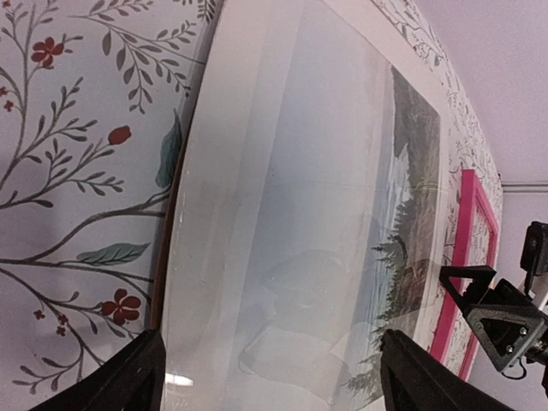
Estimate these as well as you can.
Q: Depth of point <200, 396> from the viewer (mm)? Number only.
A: 120
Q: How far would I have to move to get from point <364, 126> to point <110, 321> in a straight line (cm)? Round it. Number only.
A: 19
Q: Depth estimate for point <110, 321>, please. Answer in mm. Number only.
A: 98
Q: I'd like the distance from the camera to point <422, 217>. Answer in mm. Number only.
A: 258
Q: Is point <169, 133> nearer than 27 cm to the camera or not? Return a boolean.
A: True
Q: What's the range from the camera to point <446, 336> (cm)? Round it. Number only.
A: 31
